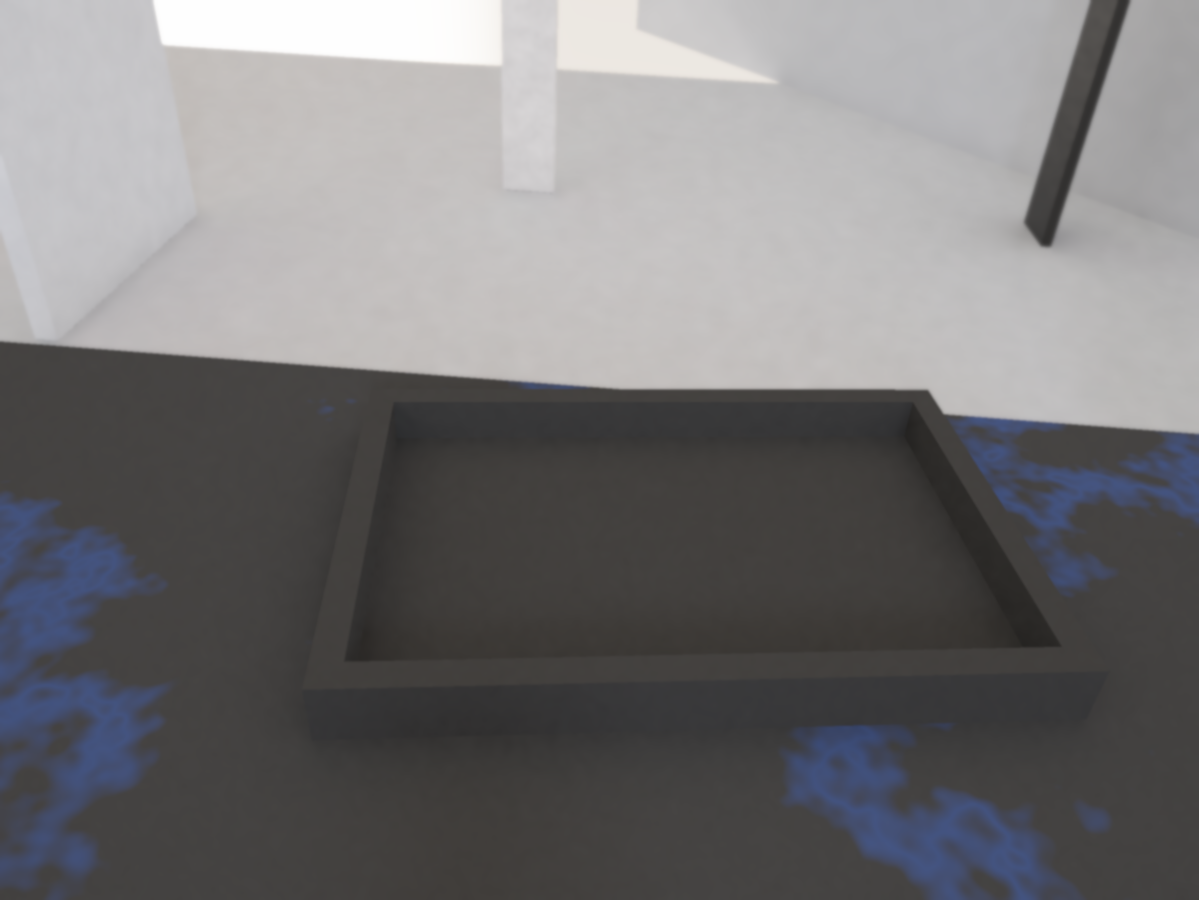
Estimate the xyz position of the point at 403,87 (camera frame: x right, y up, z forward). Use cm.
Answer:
(-78.0, 144.0, 394.9)

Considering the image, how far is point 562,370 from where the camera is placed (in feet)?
7.18

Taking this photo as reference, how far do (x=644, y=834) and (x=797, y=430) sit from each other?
14.9 cm

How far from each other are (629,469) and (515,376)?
1883 millimetres

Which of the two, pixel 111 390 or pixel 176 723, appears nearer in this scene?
pixel 176 723

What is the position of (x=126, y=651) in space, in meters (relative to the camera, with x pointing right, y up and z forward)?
(-0.110, -0.047, 0.230)

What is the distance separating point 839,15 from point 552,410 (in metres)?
4.06

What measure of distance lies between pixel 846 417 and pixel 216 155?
3330 millimetres

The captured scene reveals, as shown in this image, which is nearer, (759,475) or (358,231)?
(759,475)

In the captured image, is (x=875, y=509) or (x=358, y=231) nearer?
(x=875, y=509)

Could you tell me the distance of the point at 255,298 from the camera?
2.41m

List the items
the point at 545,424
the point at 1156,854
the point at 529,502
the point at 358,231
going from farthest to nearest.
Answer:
the point at 358,231
the point at 545,424
the point at 529,502
the point at 1156,854

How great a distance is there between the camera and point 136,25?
2410 millimetres

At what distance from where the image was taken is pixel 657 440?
0.30 metres

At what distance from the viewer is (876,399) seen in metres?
0.31

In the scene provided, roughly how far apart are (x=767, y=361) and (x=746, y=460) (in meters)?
2.00

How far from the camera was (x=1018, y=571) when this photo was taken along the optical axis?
24.3cm

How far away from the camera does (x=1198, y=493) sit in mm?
300

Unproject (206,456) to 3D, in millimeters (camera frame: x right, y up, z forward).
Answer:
(-116, -2, 294)

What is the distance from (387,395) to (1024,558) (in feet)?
0.59

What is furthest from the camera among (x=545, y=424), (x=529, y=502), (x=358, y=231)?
(x=358, y=231)

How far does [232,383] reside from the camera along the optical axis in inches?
12.90

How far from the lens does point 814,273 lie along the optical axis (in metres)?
2.66
